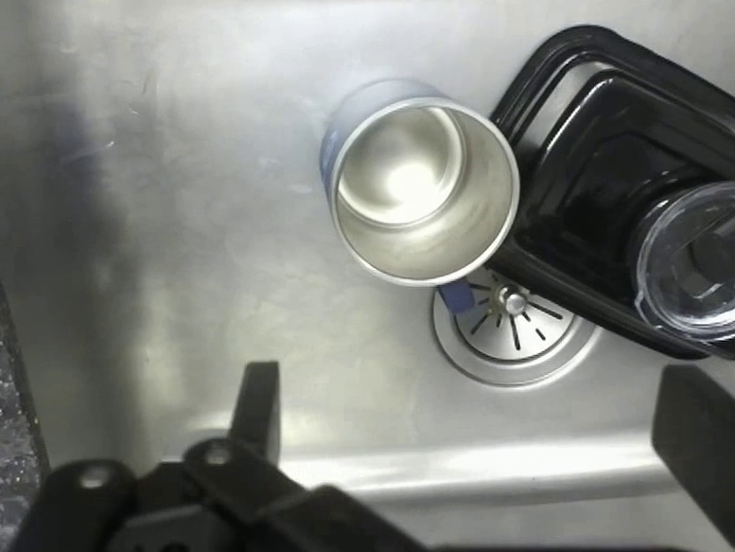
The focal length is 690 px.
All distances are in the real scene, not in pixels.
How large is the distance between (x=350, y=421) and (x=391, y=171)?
6.89 inches

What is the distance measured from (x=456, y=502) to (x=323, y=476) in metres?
0.097

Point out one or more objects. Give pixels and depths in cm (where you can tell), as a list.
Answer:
- steel sink (193, 204): 41.4 cm
- travel mug (426, 191): 42.3 cm
- black Tupperware (619, 162): 37.8 cm
- drain (516, 323): 46.7 cm
- clear lid (722, 260)

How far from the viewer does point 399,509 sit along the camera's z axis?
0.489 meters

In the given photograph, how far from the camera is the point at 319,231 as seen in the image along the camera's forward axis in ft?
1.402

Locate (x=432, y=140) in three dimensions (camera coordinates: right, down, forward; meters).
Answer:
(0.038, -0.080, 0.414)

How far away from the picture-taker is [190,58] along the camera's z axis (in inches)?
15.20

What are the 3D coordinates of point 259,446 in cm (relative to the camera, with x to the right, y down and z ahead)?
(-1.9, 3.0, 12.2)

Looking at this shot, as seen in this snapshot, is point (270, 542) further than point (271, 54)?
No

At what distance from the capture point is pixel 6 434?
0.297 m

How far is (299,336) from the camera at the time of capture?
0.450m

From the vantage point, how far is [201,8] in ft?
1.240

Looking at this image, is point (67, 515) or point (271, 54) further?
point (271, 54)

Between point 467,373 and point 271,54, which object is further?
point 467,373

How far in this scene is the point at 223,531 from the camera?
10.5cm

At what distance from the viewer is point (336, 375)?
1.517 ft

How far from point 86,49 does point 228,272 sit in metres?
0.147

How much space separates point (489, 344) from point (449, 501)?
12.0 centimetres
